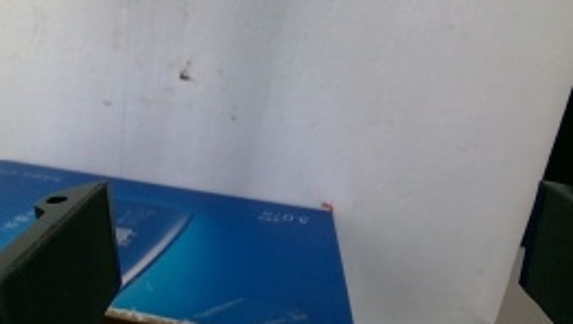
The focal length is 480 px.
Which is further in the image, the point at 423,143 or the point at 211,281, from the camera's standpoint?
the point at 423,143

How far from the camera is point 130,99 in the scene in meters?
0.330

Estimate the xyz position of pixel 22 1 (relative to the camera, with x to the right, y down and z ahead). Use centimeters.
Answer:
(-17.4, -10.6, 31.5)

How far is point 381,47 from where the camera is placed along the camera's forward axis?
0.320m

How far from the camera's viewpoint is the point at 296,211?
1.098 feet

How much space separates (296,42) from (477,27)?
118 millimetres

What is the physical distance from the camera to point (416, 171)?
0.340 meters

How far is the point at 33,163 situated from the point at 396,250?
0.275 meters

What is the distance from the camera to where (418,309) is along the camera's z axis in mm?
368

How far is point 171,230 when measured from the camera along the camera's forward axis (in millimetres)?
267

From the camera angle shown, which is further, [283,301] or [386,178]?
[386,178]

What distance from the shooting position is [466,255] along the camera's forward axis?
0.356 meters

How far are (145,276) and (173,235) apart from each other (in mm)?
50

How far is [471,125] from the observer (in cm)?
33.1

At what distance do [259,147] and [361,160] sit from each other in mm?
73

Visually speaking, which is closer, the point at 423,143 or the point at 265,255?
the point at 265,255

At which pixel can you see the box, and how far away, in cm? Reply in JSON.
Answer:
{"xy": [230, 268], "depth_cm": 23.4}

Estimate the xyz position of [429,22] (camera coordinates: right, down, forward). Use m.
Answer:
(0.093, -0.090, 0.316)
